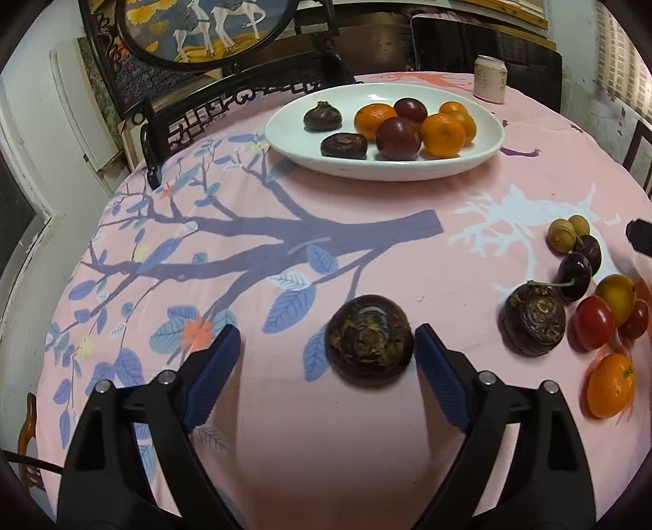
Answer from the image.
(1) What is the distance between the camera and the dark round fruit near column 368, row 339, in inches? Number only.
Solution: 3.9
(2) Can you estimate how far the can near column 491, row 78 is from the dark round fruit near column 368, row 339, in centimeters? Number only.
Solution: 48.1
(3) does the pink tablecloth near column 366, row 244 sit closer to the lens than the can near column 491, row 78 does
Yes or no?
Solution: yes
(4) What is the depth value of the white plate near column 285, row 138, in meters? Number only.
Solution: 0.238
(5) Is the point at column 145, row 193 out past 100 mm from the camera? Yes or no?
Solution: yes
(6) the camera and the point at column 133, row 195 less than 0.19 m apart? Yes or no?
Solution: no
